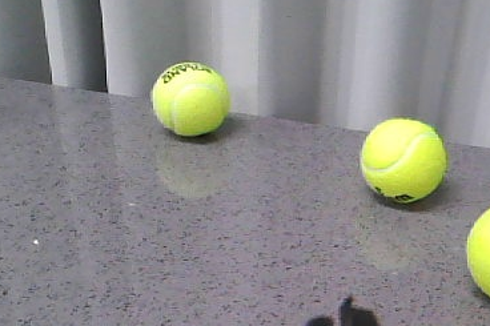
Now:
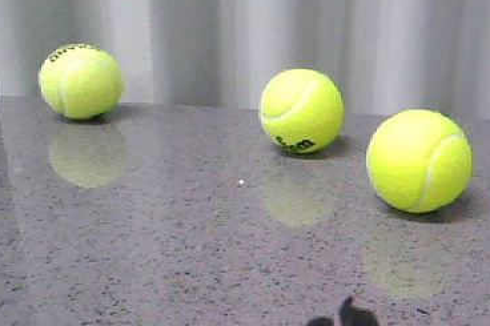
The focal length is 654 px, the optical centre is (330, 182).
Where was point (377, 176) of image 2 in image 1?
[476, 269]
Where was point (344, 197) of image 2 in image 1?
[439, 272]
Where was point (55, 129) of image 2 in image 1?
[164, 148]
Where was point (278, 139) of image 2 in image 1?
[377, 189]
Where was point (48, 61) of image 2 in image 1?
[161, 81]
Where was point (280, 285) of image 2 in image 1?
out of view
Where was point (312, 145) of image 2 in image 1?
[410, 199]
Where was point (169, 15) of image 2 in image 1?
[278, 30]
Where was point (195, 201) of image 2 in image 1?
[294, 265]
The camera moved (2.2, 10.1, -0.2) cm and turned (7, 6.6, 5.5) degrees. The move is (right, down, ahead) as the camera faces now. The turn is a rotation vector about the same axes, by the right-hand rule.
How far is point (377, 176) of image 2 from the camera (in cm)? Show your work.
Same point in image 1: (476, 269)
Lens distortion: small
Without the rotation = (476, 269) rotated by (-7, -6.6, -5.5) degrees = (412, 338)
Shift in y = 338 - 176 = 162 px
Pixels from centre = 338 - 182 = 156 px
Depth = (focal length * move down - pixels from centre * move ahead) / shift = (654 * 10.1 - 156 * (-0.2)) / 162 = (6605.4 - (-31.2)) / 162 = 6636.6 / 162 = 41.0 cm
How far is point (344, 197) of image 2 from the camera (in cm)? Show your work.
Same point in image 1: (439, 272)
Lens distortion: small
Without the rotation = (439, 272) rotated by (-7, -6.6, -5.5) degrees = (376, 346)
Shift in y = 346 - 197 = 149 px
Pixels from centre = 346 - 182 = 164 px
Depth = (focal length * move down - pixels from centre * move ahead) / shift = (654 * 10.1 - 164 * (-0.2)) / 149 = (6605.4 - (-32.8)) / 149 = 6638.2 / 149 = 44.6 cm
